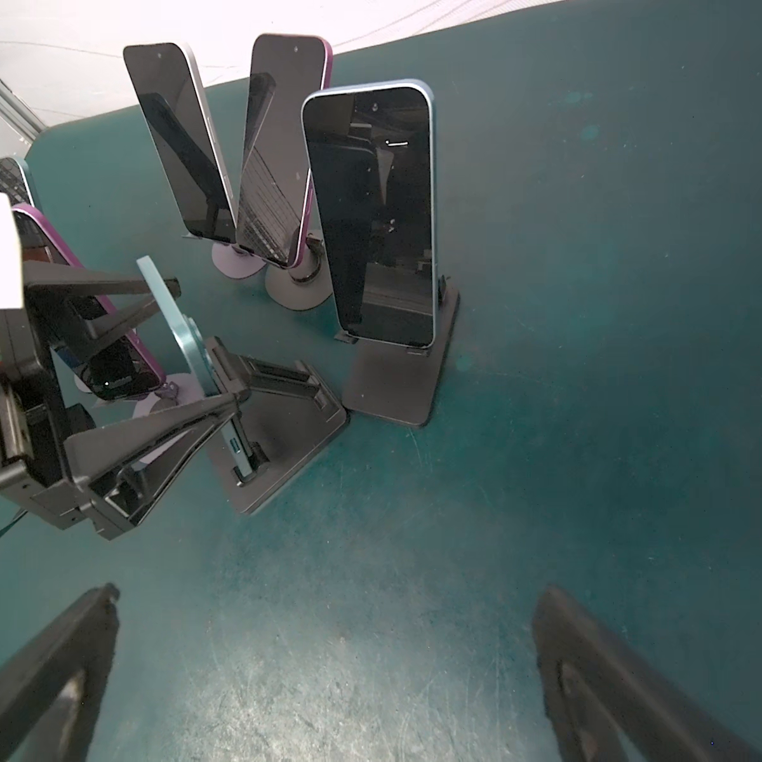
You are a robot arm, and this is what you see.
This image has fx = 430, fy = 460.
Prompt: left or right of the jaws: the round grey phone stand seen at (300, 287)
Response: Left.

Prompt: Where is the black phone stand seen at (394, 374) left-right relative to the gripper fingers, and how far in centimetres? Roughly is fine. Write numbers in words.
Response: Right: six centimetres.

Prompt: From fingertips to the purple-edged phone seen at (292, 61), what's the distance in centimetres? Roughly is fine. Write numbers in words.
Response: Thirty-two centimetres.

